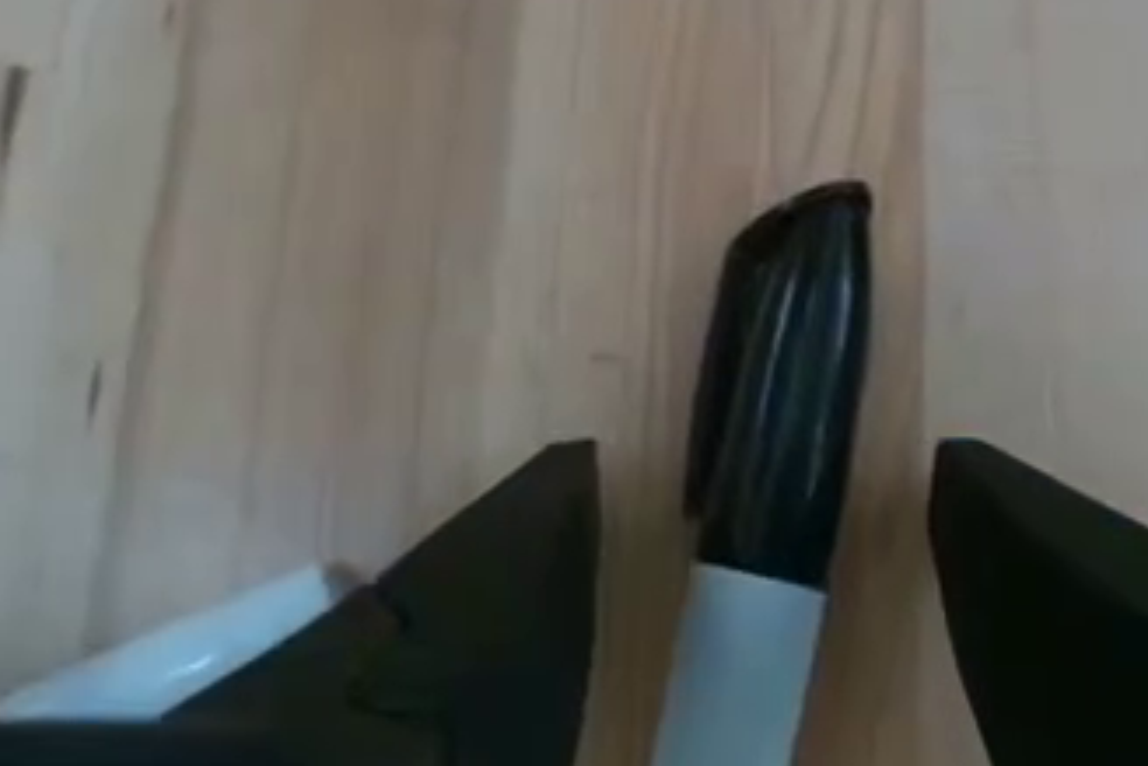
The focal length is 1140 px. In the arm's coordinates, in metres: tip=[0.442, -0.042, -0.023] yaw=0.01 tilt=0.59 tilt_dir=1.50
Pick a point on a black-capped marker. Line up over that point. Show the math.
Black-capped marker: pixel (768, 417)
Spot straight below the gripper: (777, 498)
Error right in the image ~ -0.004 m
Error up in the image ~ 0.005 m
Image right, in the arm's axes = (cos(yaw), sin(yaw)) = (cos(0.01), sin(0.01)) = (1.000, 0.010)
Image up, in the arm's axes = (-sin(yaw), cos(yaw)) = (-0.010, 1.000)
Move = error right * image right + error up * image up = -0.004 * (1.000, 0.010) + 0.005 * (-0.010, 1.000) = (-0.004, 0.005) m
Target = tip + move = (0.442, -0.042) + (-0.004, 0.005) = (0.438, -0.037) m
Distance to move = sqrt((-0.004)**2 + 0.005**2) = 0.006 m
Lined up already (within 0.02 m)? 0.006 < 0.02, so yes
